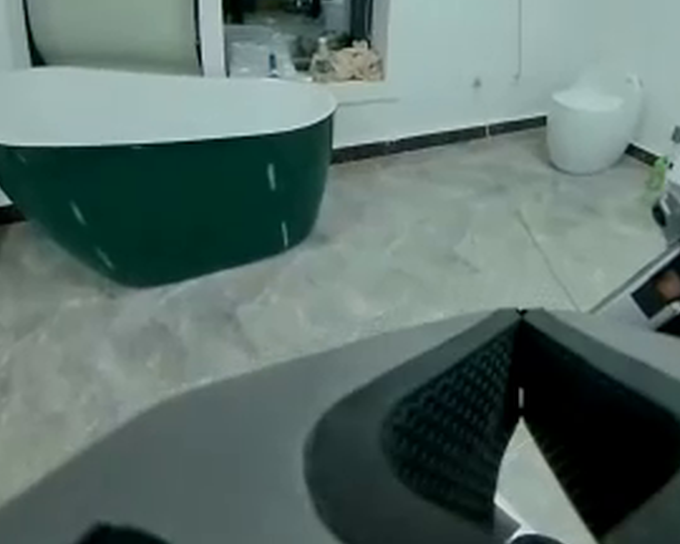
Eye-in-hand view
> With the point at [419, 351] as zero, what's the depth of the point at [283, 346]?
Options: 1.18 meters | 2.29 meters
1.18 meters
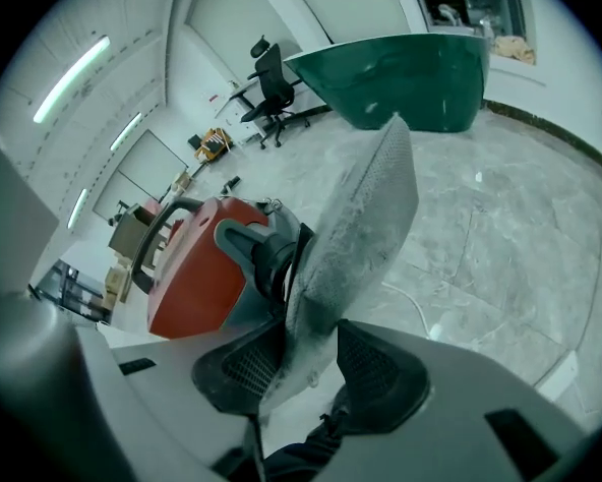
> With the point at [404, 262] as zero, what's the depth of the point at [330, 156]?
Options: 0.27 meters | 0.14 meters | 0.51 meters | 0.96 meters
0.51 meters
